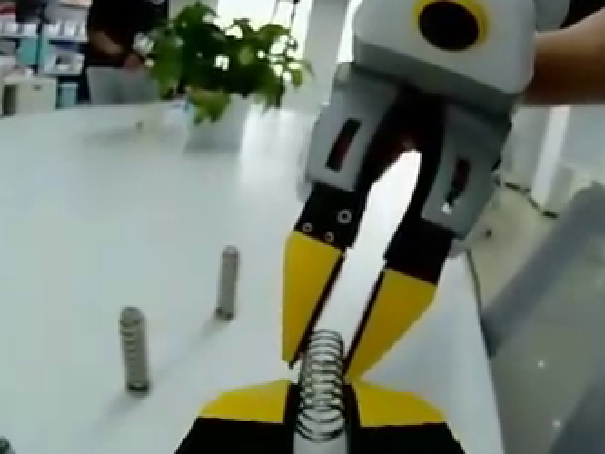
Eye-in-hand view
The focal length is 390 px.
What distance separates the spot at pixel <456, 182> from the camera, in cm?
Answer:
approx. 15.0 cm
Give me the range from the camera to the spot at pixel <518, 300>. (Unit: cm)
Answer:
approx. 32.5 cm
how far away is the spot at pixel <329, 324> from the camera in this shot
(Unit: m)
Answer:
approx. 0.303 m
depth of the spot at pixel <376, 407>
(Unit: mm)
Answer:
approx. 90 mm
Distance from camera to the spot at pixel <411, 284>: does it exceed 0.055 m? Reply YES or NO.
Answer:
YES
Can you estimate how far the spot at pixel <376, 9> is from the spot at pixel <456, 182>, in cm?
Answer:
approx. 7.7 cm
